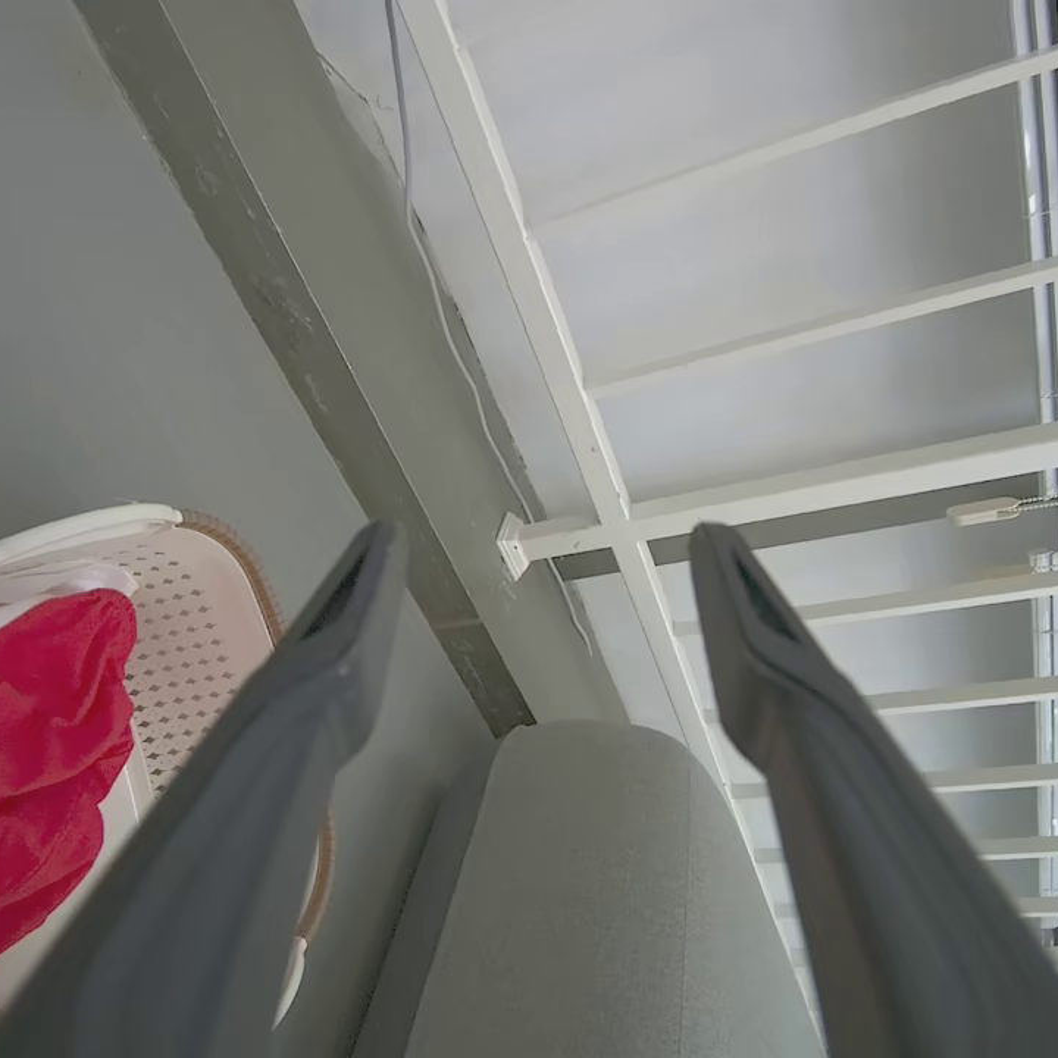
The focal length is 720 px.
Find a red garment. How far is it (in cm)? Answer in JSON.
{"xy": [24, 736], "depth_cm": 34.3}
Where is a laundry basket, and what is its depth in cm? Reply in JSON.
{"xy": [206, 604], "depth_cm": 46.8}
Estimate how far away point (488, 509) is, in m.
0.972
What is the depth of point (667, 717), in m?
1.373
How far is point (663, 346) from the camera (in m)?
1.041
